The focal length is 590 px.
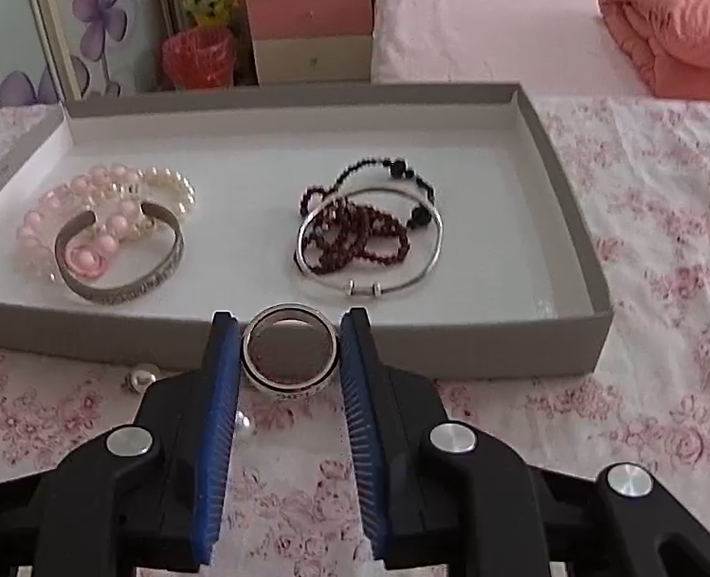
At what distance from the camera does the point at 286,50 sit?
1.890 metres

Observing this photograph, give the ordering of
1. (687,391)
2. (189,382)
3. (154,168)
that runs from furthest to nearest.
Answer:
(154,168) > (687,391) > (189,382)

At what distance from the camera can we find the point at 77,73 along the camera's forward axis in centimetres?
151.8

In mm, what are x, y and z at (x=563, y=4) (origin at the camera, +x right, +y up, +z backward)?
(614, 771, -1441)

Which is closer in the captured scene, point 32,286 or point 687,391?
point 687,391

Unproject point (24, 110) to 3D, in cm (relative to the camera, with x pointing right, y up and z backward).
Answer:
(-30.2, 15.4, -45.5)

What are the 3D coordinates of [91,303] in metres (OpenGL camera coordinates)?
(-0.127, -0.011, -0.266)

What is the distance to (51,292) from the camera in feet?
0.892

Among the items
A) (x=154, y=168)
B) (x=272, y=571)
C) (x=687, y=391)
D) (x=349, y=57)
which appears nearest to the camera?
(x=272, y=571)

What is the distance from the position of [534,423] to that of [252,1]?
6.239ft

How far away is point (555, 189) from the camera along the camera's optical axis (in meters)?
0.280

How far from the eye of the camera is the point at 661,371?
0.220 m

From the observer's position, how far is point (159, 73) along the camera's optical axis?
83.16 inches

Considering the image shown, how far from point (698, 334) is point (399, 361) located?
0.452ft

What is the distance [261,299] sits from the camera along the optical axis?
10.48 inches

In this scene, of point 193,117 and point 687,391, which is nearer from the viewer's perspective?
point 687,391

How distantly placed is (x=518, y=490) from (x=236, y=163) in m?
0.312

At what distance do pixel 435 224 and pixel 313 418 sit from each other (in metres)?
0.127

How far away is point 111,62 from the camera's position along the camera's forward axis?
5.627 feet

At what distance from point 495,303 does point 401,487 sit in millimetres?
187

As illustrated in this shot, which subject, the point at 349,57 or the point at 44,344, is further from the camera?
the point at 349,57

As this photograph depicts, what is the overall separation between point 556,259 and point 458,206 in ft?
0.221

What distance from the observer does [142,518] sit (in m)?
0.070
